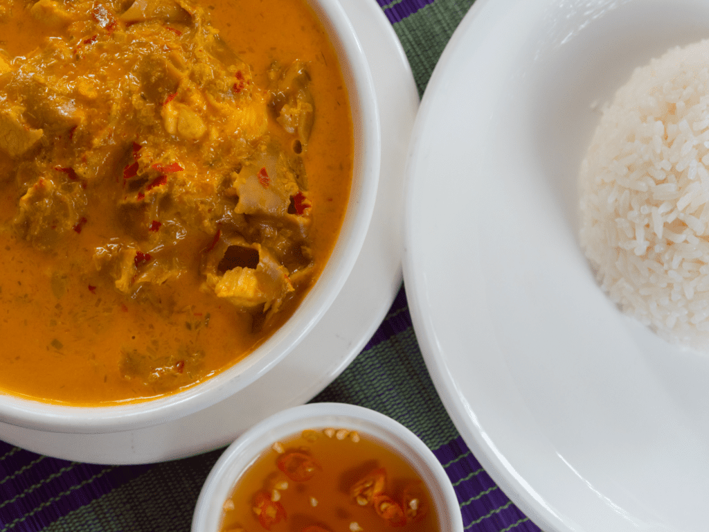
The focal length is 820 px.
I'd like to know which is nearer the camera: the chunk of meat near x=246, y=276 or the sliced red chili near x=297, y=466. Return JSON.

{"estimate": "chunk of meat"}

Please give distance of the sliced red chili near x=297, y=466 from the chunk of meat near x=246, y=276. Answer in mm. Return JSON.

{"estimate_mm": 77}

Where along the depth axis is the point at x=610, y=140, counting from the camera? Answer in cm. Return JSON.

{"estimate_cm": 25.8}

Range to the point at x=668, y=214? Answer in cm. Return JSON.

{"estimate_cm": 25.2}

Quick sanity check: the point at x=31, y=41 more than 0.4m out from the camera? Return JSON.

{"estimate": false}

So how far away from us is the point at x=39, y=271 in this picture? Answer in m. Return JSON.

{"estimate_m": 0.201}

